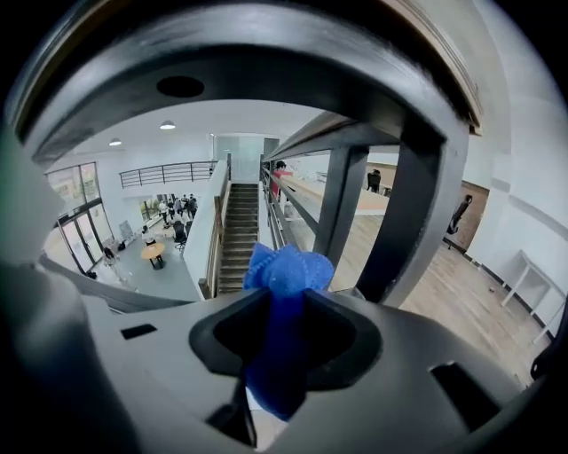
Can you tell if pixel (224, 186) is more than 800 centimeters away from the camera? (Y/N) N
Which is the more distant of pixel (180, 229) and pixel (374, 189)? That's pixel (180, 229).
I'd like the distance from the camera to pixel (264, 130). Around 492 centimeters.
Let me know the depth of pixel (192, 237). I'd estimate 243 centimeters.
